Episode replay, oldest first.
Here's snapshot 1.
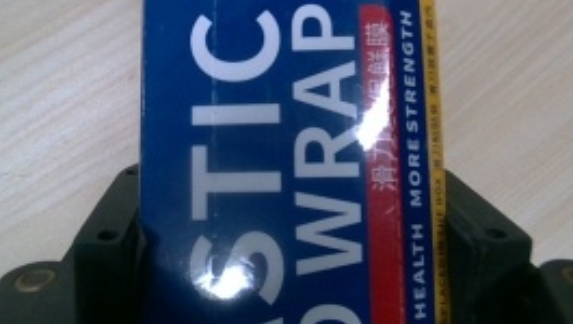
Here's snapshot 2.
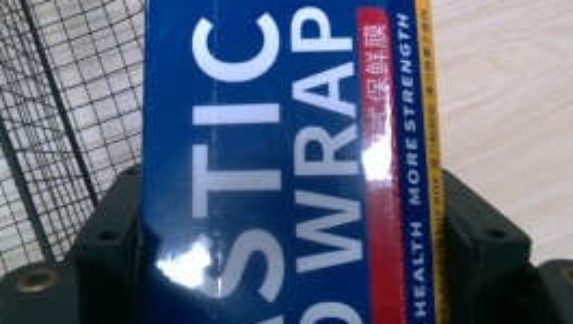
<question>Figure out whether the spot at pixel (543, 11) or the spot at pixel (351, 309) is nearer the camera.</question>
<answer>spot at pixel (351, 309)</answer>
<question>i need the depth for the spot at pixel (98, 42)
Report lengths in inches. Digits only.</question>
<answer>11.4</answer>
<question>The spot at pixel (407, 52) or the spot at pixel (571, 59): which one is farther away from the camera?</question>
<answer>spot at pixel (571, 59)</answer>
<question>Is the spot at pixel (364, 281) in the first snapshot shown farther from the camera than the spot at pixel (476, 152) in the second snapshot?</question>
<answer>No.</answer>
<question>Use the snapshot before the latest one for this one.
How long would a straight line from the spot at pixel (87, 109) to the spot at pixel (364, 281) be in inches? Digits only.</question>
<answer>5.3</answer>
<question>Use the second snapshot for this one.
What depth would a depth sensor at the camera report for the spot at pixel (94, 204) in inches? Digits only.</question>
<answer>11.4</answer>
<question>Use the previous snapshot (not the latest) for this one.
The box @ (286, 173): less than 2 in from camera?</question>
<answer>No.</answer>
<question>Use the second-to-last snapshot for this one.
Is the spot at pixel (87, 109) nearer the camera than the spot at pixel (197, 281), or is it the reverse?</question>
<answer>spot at pixel (197, 281)</answer>
